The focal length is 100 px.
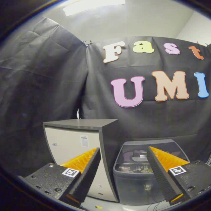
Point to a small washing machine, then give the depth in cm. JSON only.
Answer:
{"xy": [134, 175], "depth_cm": 29.0}

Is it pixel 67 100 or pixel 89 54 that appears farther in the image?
pixel 89 54

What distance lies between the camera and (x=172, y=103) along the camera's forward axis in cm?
58.5

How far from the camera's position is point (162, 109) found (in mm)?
607

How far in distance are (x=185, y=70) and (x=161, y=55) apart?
27.5cm

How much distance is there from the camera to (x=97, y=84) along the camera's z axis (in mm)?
818

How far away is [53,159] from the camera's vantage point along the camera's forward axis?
1.405 ft

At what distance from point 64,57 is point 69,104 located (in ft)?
1.603

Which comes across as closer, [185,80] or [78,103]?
[185,80]

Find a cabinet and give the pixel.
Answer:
(76, 140)

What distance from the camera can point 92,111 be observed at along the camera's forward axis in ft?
2.607

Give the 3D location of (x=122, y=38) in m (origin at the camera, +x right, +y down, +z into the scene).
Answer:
(0.135, -0.865, 0.805)

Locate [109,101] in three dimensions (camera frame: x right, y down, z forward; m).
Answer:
(0.030, -0.041, 0.752)

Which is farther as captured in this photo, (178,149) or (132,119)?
(132,119)

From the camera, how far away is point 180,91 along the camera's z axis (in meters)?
0.565

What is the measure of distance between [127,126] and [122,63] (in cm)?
61.5

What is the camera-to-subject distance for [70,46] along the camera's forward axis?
76.1cm

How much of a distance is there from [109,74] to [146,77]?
1.013ft

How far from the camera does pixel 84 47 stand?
91.9cm
